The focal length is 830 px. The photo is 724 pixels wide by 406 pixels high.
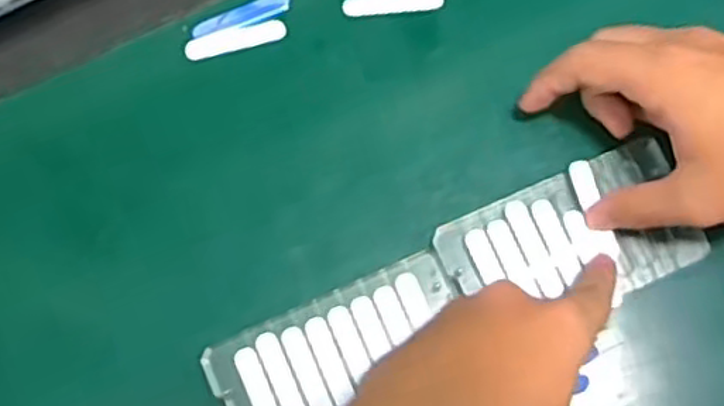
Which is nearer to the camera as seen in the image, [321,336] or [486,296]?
[486,296]

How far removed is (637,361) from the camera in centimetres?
39.7

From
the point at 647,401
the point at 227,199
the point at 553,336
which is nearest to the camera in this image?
the point at 553,336

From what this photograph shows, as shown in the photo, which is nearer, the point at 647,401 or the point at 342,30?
the point at 647,401

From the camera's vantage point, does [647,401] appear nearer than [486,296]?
No

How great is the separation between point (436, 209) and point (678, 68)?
0.457ft

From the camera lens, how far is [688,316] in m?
0.397

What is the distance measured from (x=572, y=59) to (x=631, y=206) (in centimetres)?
7.3

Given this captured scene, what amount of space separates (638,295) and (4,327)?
1.034ft

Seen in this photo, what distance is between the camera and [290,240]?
0.426 meters

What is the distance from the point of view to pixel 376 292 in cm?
39.9

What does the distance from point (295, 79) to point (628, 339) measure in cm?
21.6

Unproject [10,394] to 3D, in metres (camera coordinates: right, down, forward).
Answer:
(-0.171, 0.094, 0.425)

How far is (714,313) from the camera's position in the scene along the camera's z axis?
0.397m

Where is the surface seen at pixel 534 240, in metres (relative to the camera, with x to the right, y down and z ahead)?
(0.084, 0.018, 0.398)

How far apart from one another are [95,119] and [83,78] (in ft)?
0.083

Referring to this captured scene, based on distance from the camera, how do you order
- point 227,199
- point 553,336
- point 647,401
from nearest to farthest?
point 553,336 < point 647,401 < point 227,199

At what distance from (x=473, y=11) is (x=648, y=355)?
200 mm

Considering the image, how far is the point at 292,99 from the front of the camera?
439mm

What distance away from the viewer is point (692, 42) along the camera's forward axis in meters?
0.347

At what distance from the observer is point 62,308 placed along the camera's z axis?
0.435 m

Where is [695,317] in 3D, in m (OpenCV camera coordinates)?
(0.166, 0.057, 0.396)

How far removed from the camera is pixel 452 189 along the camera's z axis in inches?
16.60
